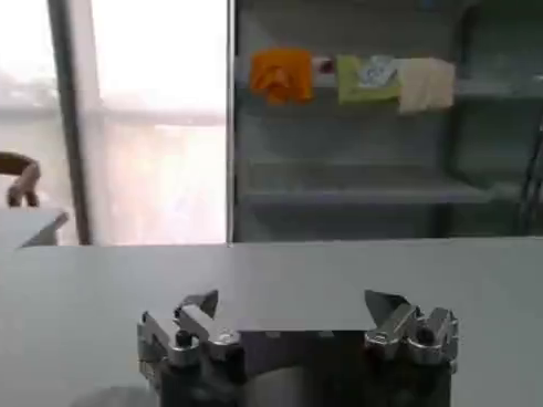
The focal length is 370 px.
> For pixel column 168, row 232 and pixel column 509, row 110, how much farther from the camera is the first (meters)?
0.27
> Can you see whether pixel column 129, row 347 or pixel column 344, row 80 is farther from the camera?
pixel column 344, row 80
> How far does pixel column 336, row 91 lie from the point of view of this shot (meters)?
1.14
